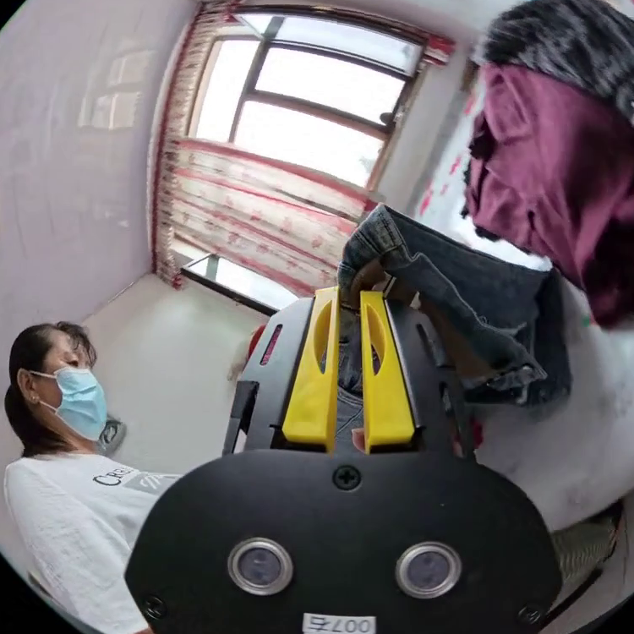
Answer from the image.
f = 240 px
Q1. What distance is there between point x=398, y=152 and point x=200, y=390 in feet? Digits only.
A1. 11.3

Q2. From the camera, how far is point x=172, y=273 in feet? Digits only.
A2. 11.2

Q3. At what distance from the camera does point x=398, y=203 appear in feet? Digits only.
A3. 7.3

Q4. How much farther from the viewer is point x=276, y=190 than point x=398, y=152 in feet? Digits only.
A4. 1.7

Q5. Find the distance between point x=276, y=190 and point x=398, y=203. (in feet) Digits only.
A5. 4.5

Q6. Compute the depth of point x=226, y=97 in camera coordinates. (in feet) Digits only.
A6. 7.1

